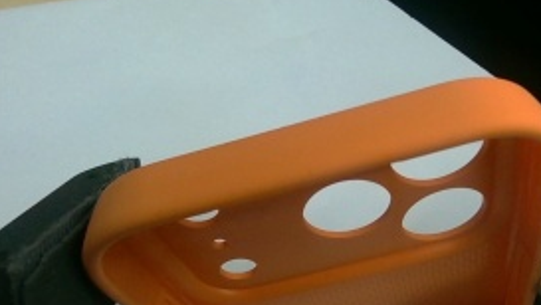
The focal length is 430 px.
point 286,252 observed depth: 8 centimeters
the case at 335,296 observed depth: 10 centimeters
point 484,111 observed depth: 6 centimeters
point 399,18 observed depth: 45 centimeters
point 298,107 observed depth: 32 centimeters
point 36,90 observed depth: 27 centimeters
